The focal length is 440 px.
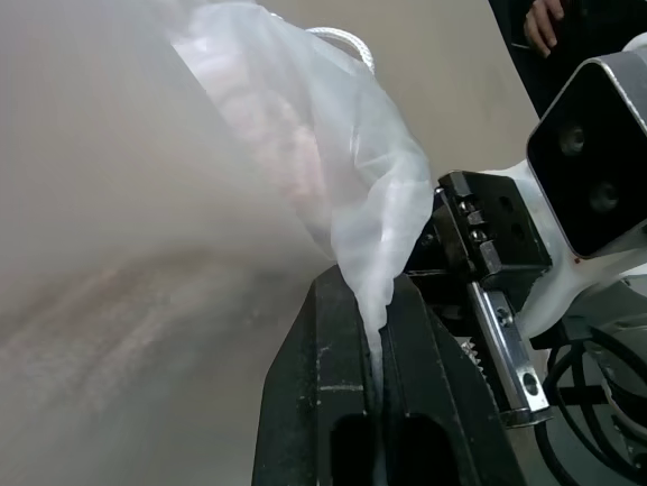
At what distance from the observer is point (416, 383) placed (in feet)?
0.203

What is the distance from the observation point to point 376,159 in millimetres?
96

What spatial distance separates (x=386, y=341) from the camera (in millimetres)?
68

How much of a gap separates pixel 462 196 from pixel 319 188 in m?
0.045

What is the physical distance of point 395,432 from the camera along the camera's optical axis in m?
0.060

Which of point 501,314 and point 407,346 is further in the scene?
point 501,314

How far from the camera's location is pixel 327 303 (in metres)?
0.074

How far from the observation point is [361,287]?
0.247ft

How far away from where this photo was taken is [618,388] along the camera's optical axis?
0.755ft

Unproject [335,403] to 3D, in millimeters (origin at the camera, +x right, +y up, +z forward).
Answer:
(2, -22, 60)

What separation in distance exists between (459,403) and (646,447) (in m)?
0.274

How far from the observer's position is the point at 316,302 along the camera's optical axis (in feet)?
0.246

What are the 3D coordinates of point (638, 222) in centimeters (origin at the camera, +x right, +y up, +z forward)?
(6.9, 0.4, 9.8)

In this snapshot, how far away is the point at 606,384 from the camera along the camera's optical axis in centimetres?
23.8

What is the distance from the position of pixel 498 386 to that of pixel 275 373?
7.9 centimetres

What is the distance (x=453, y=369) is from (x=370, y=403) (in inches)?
0.52

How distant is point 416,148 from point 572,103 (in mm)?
43

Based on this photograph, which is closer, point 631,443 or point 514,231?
point 514,231

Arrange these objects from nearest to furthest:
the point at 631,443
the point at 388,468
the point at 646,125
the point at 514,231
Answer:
the point at 388,468 < the point at 646,125 < the point at 514,231 < the point at 631,443

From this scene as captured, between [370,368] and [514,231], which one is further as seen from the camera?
[514,231]

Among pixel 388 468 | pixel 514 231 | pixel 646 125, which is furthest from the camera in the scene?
pixel 514 231

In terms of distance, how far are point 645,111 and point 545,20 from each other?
947mm

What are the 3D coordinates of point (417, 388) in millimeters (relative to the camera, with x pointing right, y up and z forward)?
(13, -20, 61)
